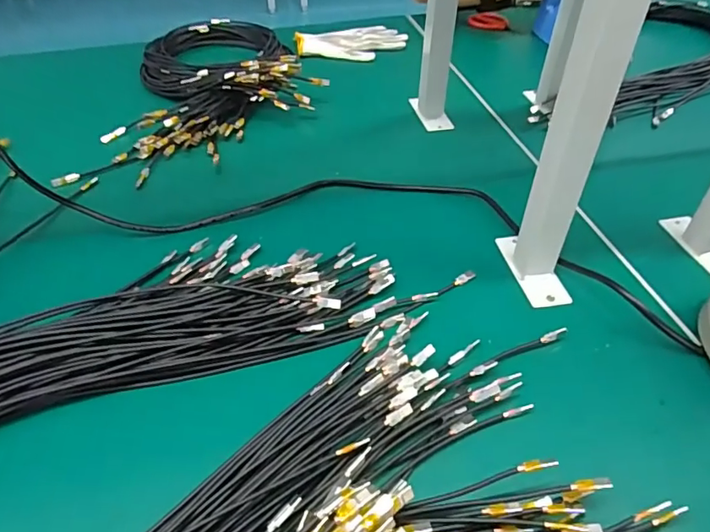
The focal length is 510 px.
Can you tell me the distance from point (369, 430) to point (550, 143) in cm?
26.9

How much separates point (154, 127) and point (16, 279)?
0.973 feet

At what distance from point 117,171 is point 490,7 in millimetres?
782

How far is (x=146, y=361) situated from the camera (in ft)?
1.374

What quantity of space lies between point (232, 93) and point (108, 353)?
474mm

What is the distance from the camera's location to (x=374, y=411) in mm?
386

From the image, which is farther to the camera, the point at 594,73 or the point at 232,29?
the point at 232,29

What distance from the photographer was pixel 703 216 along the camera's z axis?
20.20 inches

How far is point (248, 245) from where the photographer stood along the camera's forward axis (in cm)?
53.8

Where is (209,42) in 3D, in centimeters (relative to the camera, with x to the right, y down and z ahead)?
(-27.7, -42.5, 97.8)

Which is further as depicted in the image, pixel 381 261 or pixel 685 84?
pixel 685 84

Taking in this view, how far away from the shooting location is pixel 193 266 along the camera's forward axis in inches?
20.54

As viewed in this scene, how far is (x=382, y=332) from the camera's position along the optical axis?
0.453 m

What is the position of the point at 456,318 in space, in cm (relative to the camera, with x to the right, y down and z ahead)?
(9.2, 4.8, 46.4)

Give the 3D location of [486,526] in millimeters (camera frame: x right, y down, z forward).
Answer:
(84, 166, 329)

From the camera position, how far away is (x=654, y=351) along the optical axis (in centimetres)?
43.1

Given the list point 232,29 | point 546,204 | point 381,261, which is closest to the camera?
point 546,204

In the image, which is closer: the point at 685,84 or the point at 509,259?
the point at 509,259

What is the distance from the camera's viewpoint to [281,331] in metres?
0.455

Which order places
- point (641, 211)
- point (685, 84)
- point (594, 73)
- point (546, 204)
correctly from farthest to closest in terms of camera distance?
point (685, 84)
point (641, 211)
point (546, 204)
point (594, 73)

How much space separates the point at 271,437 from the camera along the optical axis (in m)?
0.377

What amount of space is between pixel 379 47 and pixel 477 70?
26.1 centimetres

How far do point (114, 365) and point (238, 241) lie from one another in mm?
177
